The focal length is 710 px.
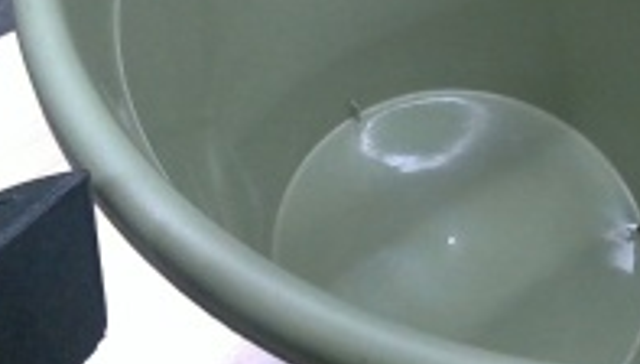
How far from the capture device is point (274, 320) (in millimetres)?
90

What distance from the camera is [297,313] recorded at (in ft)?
0.294

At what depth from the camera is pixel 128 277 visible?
0.317m

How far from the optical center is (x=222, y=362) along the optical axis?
0.971 ft

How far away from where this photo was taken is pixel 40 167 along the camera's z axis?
34.8 cm
